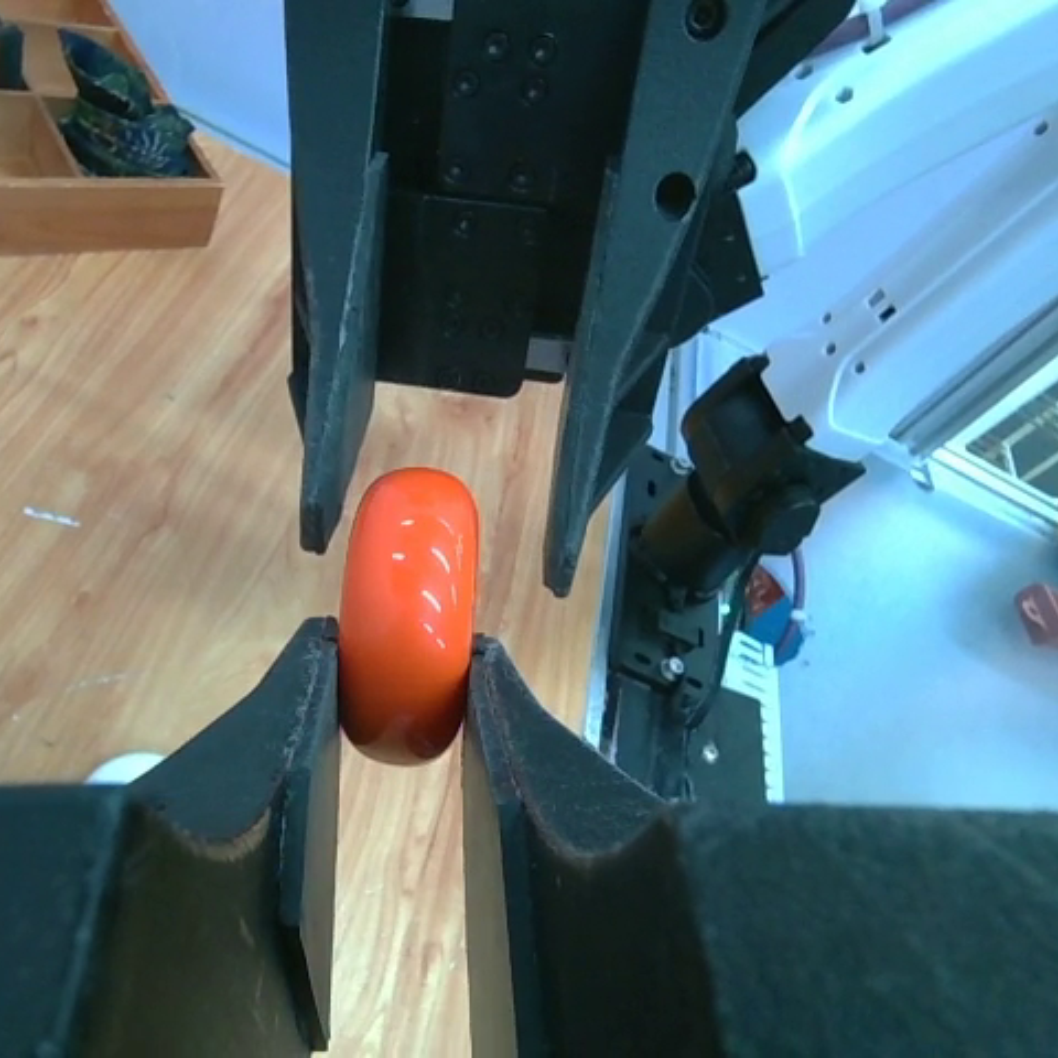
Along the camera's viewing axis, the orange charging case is 121 mm out.
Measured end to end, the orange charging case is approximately 45 mm.
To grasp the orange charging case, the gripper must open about 19 mm.
